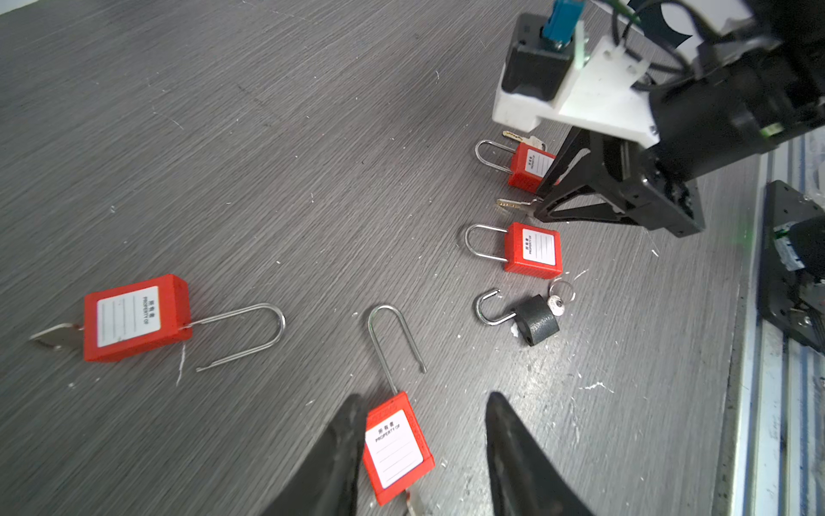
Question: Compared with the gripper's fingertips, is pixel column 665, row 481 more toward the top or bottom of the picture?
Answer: Bottom.

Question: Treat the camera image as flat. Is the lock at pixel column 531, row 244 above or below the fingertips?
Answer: Above.

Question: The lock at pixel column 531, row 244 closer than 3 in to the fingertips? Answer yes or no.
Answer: No.

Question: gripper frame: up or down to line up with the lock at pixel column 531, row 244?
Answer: Down.

